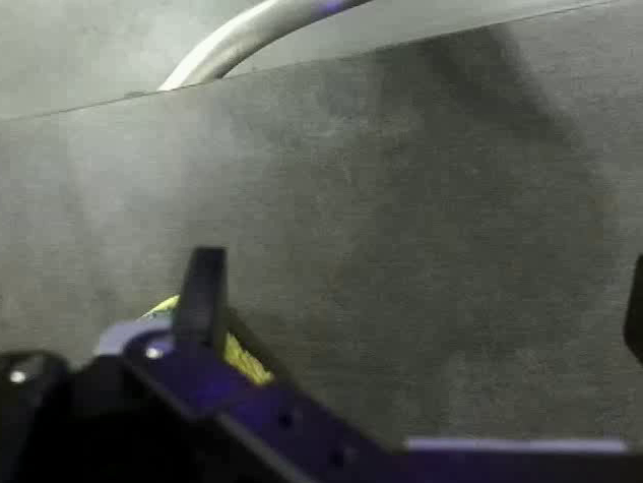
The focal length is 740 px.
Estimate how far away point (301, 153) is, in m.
0.35
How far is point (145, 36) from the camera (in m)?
1.07
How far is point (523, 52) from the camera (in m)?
0.33
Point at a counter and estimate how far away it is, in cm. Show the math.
Pixel: (295, 214)
Endpoints: (326, 60), (399, 436)
Span in pixels = sqrt((399 - 326)^2 + (436 - 60)^2) = 383 px
Actual span ≈ 18.9 cm
Distance = focal length * actual span / span in pixels = 740 * 18.9 / 383 = 36.5 cm
